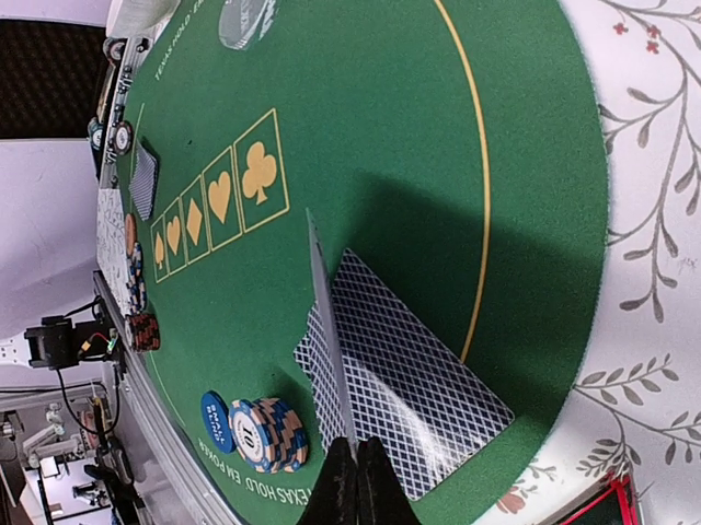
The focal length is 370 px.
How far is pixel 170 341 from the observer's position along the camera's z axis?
0.306 metres

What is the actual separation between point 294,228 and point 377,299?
5.8 cm

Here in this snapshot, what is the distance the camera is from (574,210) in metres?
0.087

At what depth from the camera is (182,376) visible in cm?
29.3

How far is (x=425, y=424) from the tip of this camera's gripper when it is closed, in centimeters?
3.6

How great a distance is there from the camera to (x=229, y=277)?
214 millimetres

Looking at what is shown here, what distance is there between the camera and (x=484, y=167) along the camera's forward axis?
105mm

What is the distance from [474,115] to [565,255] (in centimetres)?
5.0

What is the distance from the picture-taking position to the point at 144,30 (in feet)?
0.952

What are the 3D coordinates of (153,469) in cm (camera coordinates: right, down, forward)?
(-31.4, 33.1, 46.8)

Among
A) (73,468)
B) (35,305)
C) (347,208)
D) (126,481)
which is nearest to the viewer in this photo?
(347,208)

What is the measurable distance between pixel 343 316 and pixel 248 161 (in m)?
0.106

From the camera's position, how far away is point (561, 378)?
0.301 feet

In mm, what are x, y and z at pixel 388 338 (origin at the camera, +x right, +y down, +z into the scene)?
(13, 27, 129)

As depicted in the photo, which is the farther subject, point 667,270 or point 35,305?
point 35,305

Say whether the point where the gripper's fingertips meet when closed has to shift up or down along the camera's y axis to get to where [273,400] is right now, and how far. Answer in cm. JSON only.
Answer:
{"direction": "down", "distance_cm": 2.0}

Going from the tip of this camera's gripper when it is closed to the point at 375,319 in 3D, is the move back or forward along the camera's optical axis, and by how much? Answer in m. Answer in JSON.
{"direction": "forward", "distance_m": 0.039}

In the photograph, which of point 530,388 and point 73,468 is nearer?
point 530,388

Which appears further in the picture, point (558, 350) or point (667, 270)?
point (558, 350)

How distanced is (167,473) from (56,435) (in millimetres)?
1124

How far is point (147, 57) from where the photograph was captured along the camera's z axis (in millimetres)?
335

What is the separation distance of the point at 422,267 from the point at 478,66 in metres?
0.069

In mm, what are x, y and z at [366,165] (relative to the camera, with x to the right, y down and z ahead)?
(5, -35, 136)

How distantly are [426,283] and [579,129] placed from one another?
0.223 ft

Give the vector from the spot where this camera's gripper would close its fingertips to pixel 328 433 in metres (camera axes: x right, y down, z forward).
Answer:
(-0.012, 0.025, 0.062)

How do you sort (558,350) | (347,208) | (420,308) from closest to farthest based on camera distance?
1. (558,350)
2. (420,308)
3. (347,208)

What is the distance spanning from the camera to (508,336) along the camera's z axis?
0.103 metres
